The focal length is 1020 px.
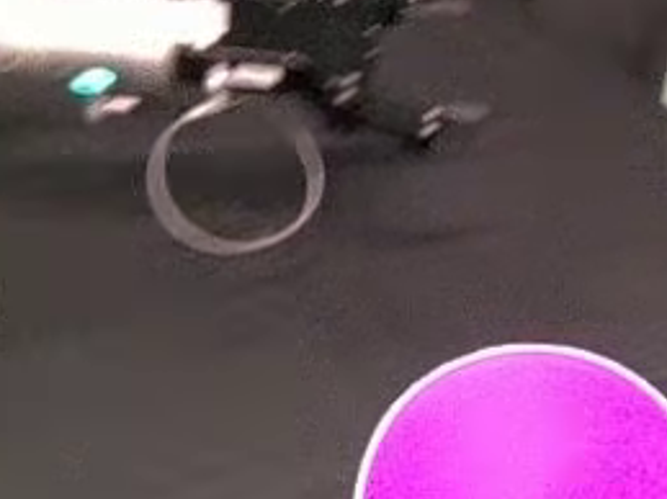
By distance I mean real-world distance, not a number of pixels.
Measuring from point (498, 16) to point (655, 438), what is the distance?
30.12 inches

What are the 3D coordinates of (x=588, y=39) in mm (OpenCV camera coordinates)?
(262, -216, 1018)

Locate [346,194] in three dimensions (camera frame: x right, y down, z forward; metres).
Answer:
(0.009, -0.034, 0.620)

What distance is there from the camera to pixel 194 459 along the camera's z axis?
1.429ft

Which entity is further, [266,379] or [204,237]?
[204,237]

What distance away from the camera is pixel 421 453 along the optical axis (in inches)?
6.78

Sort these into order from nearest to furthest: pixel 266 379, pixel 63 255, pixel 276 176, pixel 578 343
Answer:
pixel 266 379 → pixel 578 343 → pixel 63 255 → pixel 276 176

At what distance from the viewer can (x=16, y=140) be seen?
64.8 centimetres

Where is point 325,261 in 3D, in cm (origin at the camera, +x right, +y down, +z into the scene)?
(-0.3, 0.6, 56.1)

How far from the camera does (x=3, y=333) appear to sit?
0.50m

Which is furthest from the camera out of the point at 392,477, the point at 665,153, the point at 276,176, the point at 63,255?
the point at 665,153

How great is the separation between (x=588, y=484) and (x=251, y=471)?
0.27 meters

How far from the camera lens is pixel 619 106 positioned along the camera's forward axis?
749mm

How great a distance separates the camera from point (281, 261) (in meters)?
0.56

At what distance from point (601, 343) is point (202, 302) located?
0.20 meters

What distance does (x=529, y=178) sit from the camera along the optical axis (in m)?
0.65

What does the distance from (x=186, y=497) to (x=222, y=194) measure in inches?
9.19

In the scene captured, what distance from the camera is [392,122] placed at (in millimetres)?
489

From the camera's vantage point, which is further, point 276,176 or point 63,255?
point 276,176

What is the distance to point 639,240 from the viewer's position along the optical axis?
59.7 centimetres

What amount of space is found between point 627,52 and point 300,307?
596mm

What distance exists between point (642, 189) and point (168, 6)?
1.093 feet
